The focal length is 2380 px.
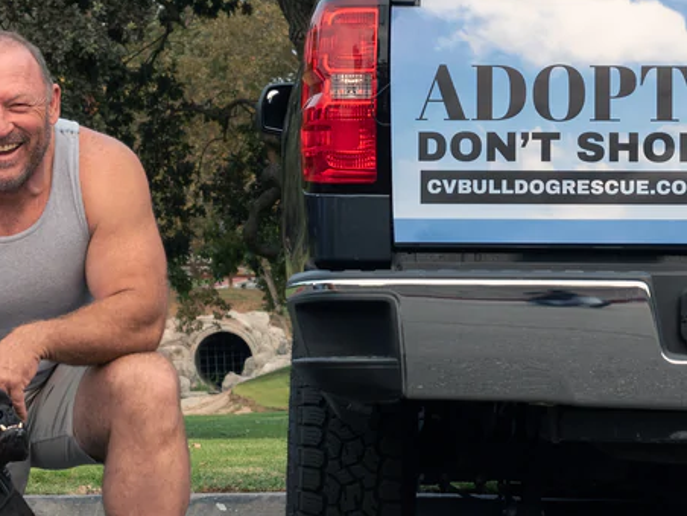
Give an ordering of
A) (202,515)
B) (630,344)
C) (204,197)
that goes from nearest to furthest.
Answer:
(630,344)
(202,515)
(204,197)

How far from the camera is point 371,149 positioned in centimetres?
541

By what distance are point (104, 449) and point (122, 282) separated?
45 centimetres

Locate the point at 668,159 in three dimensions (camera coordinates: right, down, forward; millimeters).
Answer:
(731, -223, 5325)

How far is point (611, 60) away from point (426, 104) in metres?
0.43

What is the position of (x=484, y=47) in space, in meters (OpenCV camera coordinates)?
(0.32, -0.48, 5.40)

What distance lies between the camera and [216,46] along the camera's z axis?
143 feet

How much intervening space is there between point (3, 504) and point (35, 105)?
884 mm

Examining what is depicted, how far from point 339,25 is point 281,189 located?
145cm

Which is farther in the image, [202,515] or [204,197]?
[204,197]

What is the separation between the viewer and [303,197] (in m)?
5.65

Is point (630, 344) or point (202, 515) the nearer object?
point (630, 344)

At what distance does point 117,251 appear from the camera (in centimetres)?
548

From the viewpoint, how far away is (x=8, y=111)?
210 inches

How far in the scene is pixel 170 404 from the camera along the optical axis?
219 inches

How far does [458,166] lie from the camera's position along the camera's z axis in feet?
17.7

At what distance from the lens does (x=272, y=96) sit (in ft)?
23.9

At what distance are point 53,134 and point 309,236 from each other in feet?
2.05

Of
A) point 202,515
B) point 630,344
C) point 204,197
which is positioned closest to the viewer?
point 630,344

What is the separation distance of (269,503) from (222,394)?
3921 cm

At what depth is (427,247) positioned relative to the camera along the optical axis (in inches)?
214

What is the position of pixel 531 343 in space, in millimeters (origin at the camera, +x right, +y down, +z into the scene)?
(418, 190, 5287)

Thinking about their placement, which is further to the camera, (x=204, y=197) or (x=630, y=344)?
(x=204, y=197)
